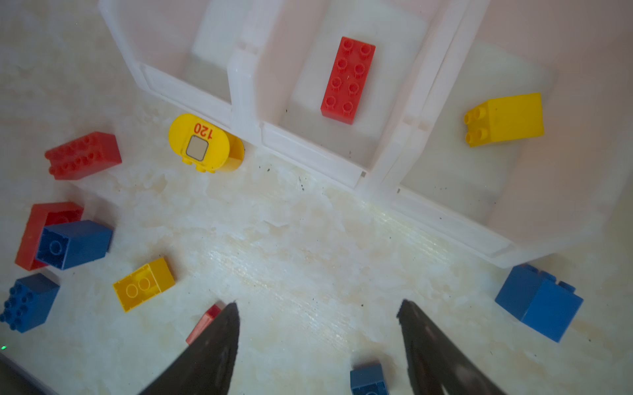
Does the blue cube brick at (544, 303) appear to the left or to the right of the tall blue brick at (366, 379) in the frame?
Right
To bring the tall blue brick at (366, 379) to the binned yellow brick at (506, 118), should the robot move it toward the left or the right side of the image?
Right
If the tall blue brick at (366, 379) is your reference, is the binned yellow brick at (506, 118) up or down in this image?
Up
